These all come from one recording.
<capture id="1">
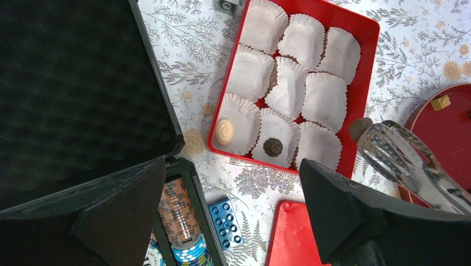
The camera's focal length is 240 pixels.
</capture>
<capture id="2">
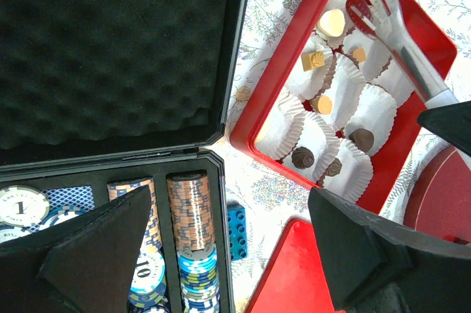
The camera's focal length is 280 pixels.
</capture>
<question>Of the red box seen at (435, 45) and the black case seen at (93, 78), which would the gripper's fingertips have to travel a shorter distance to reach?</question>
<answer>black case</answer>
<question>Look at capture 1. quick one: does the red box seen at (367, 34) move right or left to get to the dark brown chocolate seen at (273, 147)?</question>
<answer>left</answer>
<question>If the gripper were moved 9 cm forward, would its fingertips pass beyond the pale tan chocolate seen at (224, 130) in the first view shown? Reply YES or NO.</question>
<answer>NO</answer>
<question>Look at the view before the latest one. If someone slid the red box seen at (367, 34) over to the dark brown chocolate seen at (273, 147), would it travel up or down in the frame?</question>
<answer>down</answer>
